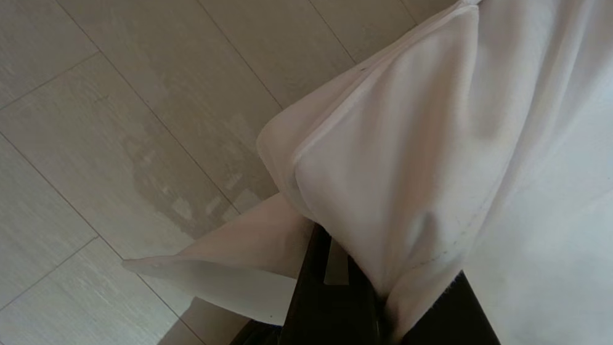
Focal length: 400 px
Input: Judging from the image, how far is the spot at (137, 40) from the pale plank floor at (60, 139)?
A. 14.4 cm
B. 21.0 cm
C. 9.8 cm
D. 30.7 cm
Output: B
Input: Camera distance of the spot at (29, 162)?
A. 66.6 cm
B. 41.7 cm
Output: A
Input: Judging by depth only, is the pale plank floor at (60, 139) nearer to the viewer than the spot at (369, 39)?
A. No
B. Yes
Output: B
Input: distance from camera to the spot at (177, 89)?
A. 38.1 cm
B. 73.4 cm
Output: B
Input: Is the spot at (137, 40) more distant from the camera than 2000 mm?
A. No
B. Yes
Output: A
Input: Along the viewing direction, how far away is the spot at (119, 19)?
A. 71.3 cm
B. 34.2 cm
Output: A
